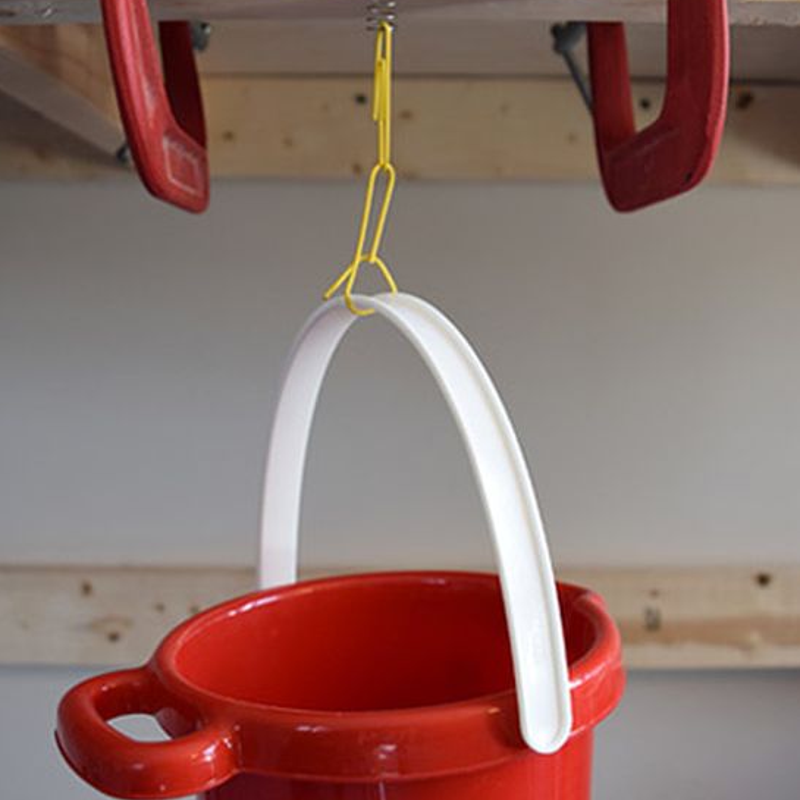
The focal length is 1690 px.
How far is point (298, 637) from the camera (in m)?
0.720
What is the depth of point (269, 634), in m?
0.708
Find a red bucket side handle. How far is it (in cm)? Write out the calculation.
Location: (135, 755)
Opposite edges: (59, 709), (228, 778)
Size in pixels = sqrt((228 - 59)^2 + (778 - 709)^2) = 183 px
Actual size: about 6.1 cm
Depth = focal length * actual size / size in pixels = 1690 * 6.1 / 183 = 56.3 cm
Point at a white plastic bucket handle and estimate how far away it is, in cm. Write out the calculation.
Location: (492, 488)
Opposite edges: (311, 316), (567, 734)
Size in pixels = sqrt((567 - 311)^2 + (734 - 316)^2) = 490 px
Actual size: about 16.3 cm
Depth = focal length * actual size / size in pixels = 1690 * 16.3 / 490 = 56.2 cm
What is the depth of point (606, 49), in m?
0.768
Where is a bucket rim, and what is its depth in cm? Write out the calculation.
Location: (386, 728)
Opposite edges: (179, 702), (620, 689)
Size in pixels = sqrt((620 - 179)^2 + (702 - 689)^2) = 441 px
Actual size: about 14.4 cm
Depth = focal length * actual size / size in pixels = 1690 * 14.4 / 441 = 55.2 cm
